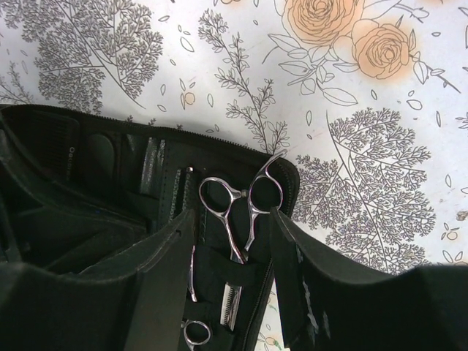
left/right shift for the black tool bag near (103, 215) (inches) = 3.1 to the left
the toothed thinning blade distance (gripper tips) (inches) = 3.7
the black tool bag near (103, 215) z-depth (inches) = 7.0
